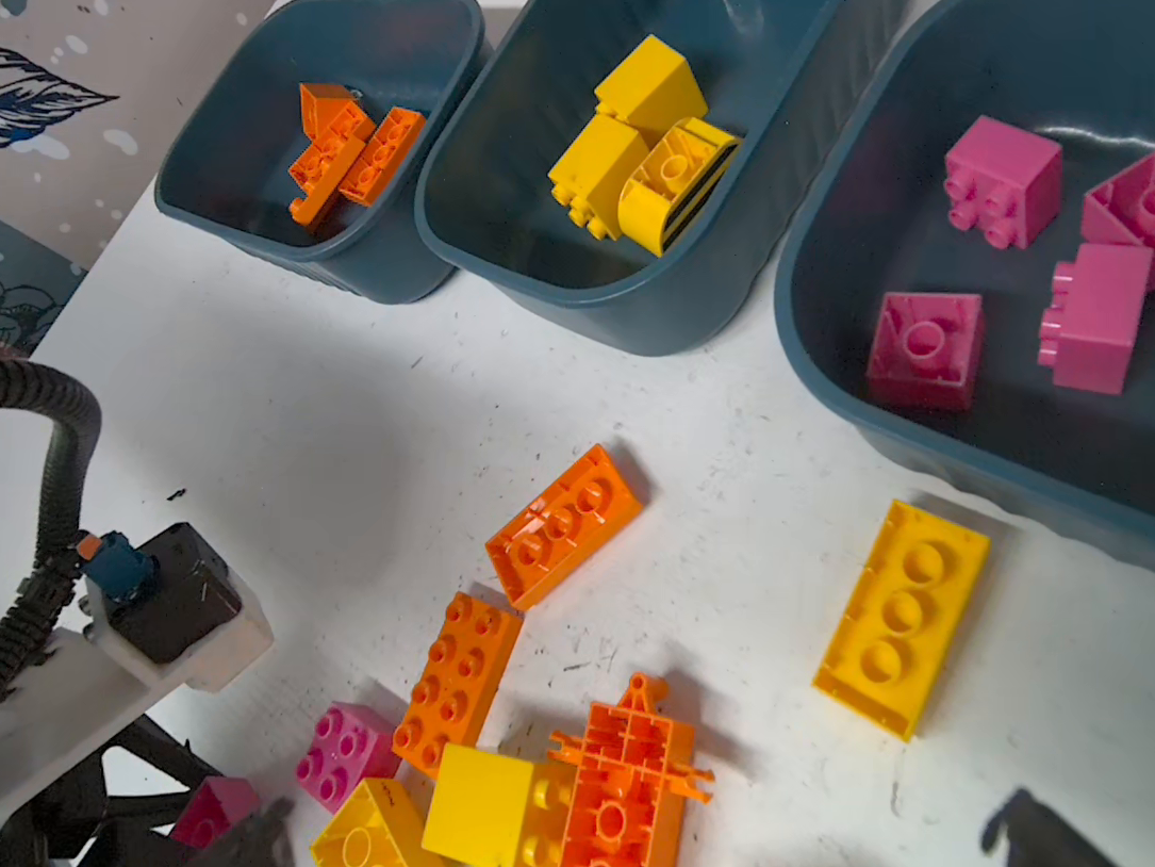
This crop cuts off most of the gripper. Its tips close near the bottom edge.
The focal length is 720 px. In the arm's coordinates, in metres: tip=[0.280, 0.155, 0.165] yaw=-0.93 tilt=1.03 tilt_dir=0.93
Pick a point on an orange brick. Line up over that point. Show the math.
Orange brick: at (473, 651)
Where the gripper would land: (860, 844)
Gap right in the image: about -0.141 m
Gap up in the image: about 0.064 m
Image right, in the arm's axes = (cos(yaw), sin(yaw)) = (cos(-0.93), sin(-0.93)) = (0.598, -0.802)
Image up, in the arm's axes = (-sin(yaw), cos(yaw)) = (0.802, 0.598)
Move = gap right * image right + gap up * image up = -0.141 * (0.598, -0.802) + 0.064 * (0.802, 0.598) = (-0.033, 0.151) m
New position = tip + move = (0.280, 0.155) + (-0.033, 0.151) = (0.247, 0.306) m
Distance to move = sqrt((-0.033)^2 + 0.151^2) = 0.155 m
Lined up before moving (within 0.02 m)? 0.155 >= 0.02, so no
